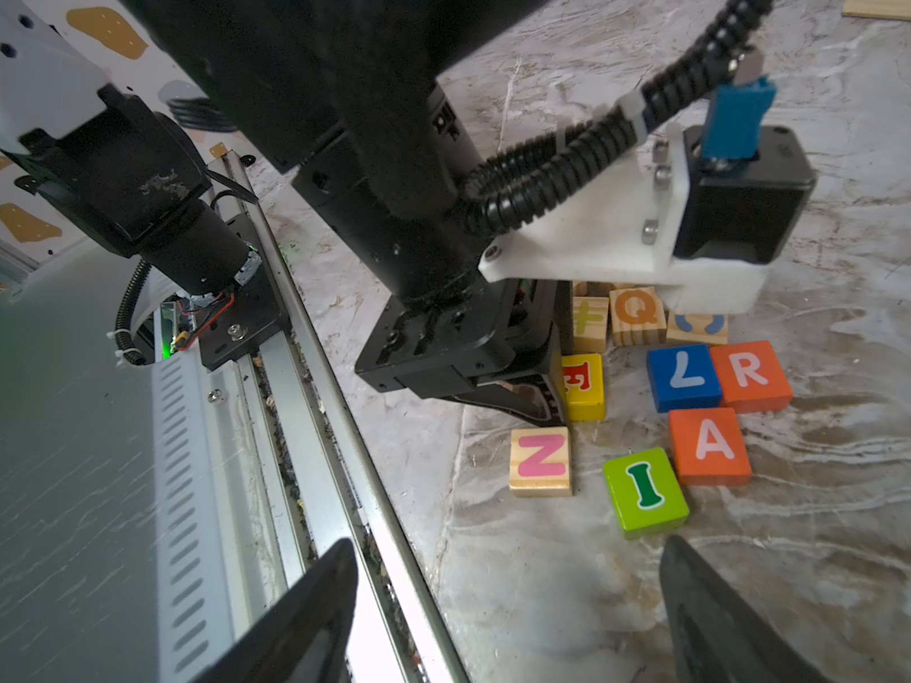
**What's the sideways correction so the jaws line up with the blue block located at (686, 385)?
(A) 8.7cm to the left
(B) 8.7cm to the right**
B

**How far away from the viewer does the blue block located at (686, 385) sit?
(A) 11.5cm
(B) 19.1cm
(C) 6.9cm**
B

